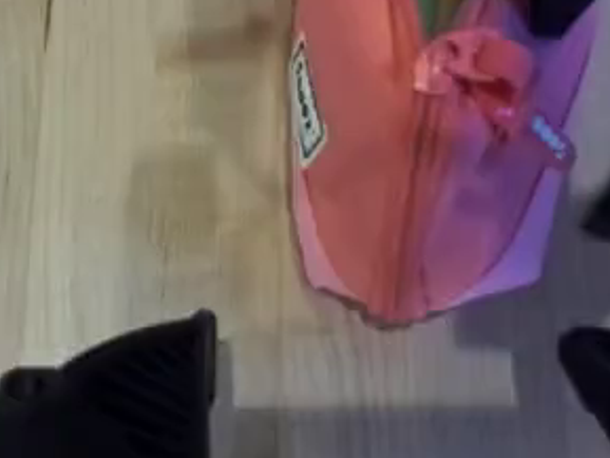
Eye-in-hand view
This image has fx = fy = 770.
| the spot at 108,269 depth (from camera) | 0.272 meters |
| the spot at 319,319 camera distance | 0.265 meters |
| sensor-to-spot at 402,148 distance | 0.204 meters |
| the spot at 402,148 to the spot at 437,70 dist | 0.023 meters |
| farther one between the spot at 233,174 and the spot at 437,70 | the spot at 233,174 |
